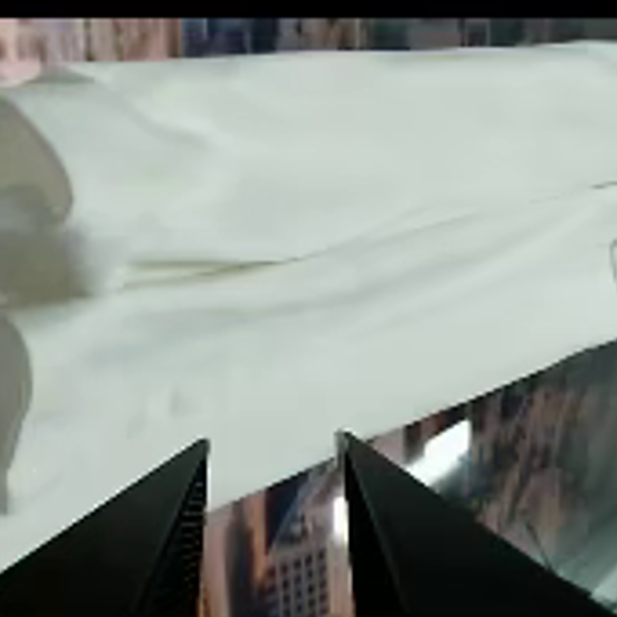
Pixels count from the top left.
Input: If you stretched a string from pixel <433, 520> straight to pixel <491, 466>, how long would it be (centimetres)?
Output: 49
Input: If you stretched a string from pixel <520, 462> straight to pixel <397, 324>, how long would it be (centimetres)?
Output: 23
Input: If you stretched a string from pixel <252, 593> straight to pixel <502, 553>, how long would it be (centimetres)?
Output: 33
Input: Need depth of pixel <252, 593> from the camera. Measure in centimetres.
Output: 43
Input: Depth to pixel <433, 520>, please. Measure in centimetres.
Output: 13
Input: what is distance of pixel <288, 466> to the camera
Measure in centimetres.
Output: 42
